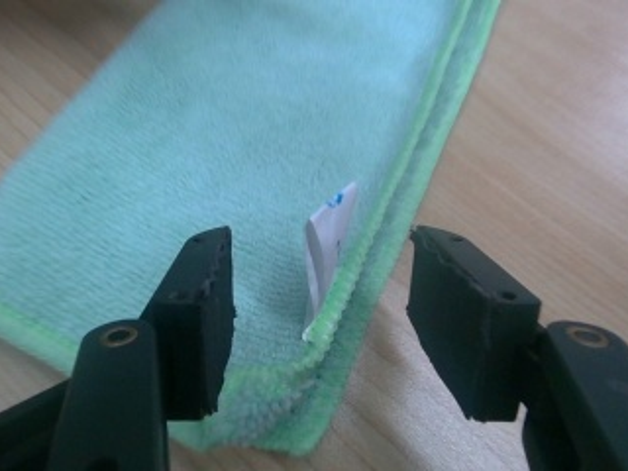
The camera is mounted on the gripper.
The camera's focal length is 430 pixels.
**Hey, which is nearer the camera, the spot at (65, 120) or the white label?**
The white label

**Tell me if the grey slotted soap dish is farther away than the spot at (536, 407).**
Can't see any grey slotted soap dish

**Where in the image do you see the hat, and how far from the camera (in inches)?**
Not in view

